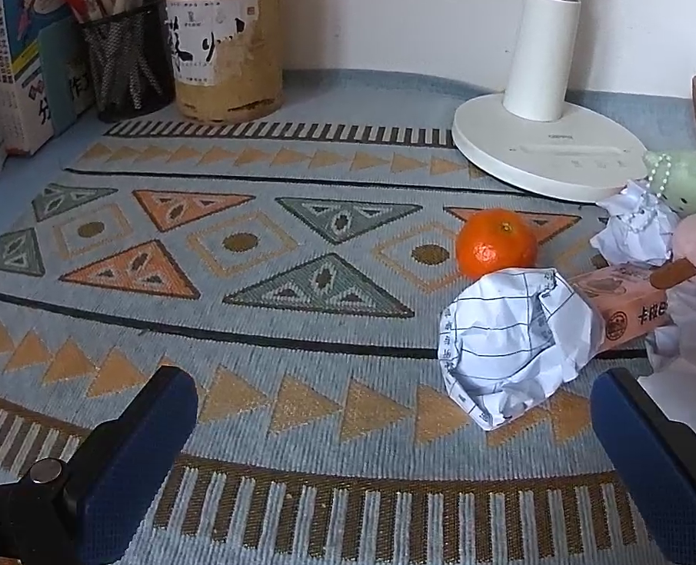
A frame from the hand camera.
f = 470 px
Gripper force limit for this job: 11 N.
Compute the depth of the crumpled paper ball at 511,343 in camera coordinates. Report lengths in metres. About 0.147 meters
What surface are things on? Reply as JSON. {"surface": "table covered with a patterned woven cloth"}
Can you tell how far the white desk lamp at 549,58 is from the camera in metres? About 0.296 meters
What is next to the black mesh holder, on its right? A tan cylindrical container with a label showing dark writing is next to the black mesh holder.
Would you say the small orange box at 625,309 or point 281,107 is farther from the camera? Point 281,107
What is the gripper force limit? The gripper force limit is 11 N.
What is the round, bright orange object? It looks like a small orange citrus fruit, such as a mandarin.
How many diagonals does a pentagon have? A pentagon has five diagonals.
